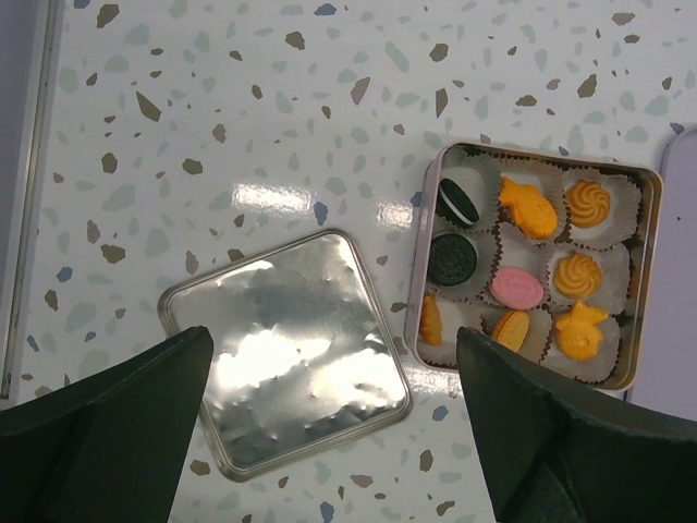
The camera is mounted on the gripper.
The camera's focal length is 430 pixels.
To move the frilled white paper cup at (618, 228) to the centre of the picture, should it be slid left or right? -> Left
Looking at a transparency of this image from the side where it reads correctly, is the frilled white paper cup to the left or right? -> Right
